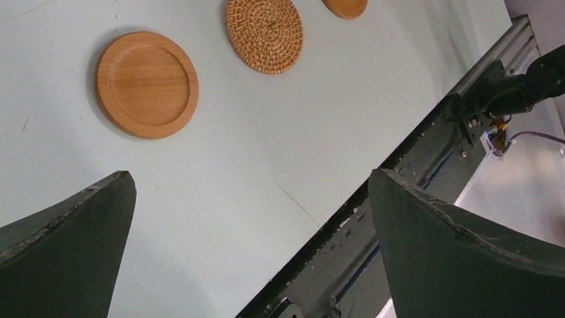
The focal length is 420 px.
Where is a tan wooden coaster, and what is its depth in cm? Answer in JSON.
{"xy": [147, 91], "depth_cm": 34.2}
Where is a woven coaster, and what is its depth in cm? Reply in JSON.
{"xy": [264, 23], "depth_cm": 42.7}
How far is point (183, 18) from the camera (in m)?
0.376
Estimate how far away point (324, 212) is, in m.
0.453
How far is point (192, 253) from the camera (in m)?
0.353
